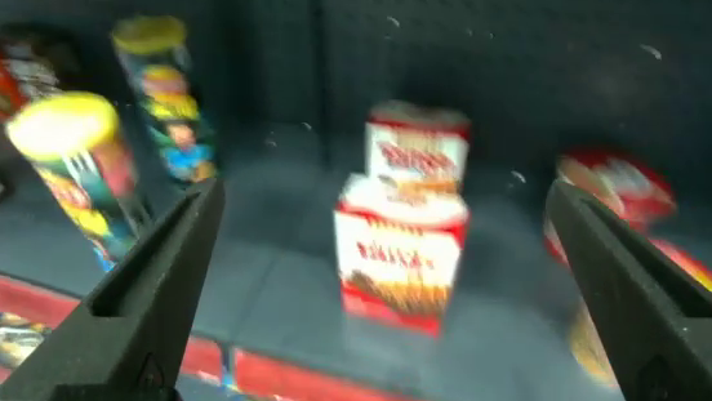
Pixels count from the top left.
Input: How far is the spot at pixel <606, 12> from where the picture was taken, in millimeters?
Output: 408 mm, roughly.
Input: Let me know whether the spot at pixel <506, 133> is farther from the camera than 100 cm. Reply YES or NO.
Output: NO
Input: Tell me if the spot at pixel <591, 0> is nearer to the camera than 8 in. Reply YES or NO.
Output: NO
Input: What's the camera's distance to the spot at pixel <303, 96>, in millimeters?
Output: 562 mm, roughly.
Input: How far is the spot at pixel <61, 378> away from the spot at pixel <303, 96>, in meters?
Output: Around 0.526 m.
